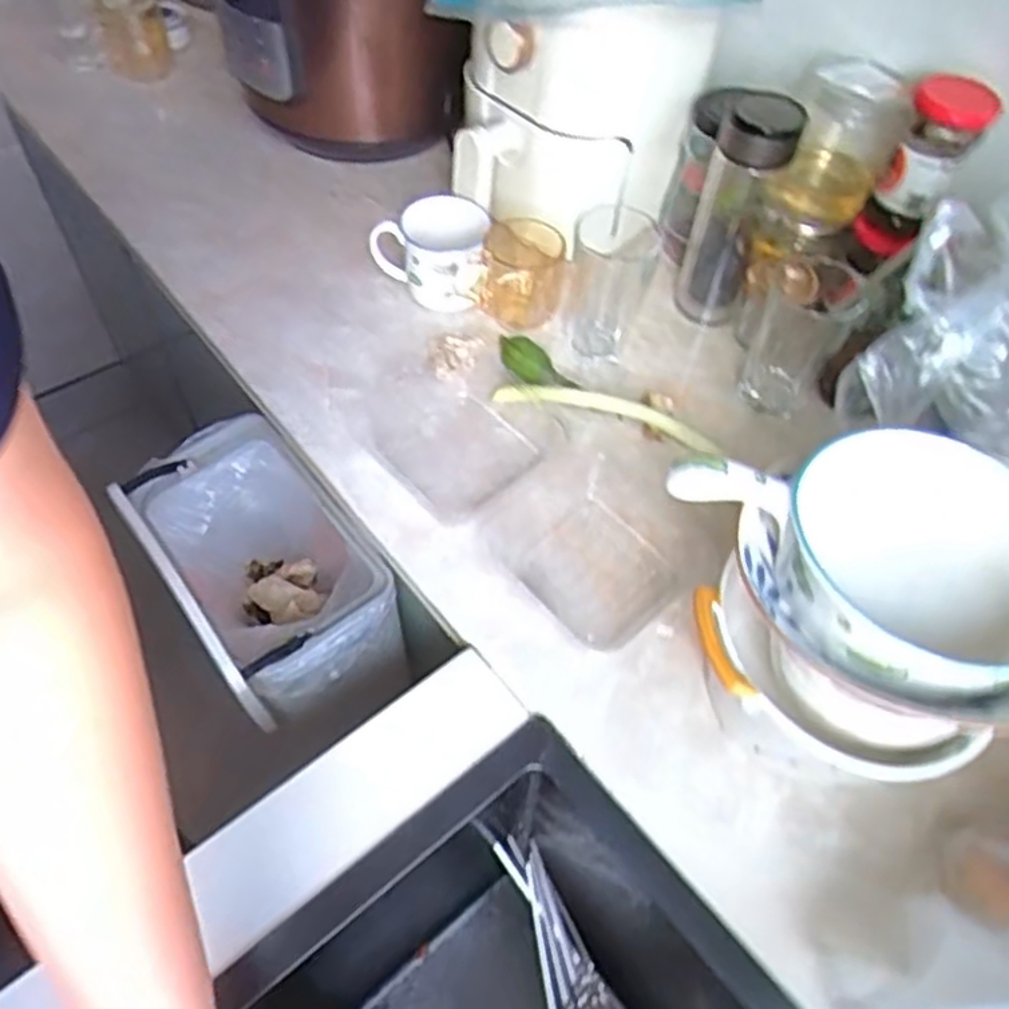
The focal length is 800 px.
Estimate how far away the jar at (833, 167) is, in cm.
70.6
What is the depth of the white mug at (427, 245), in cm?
76.5
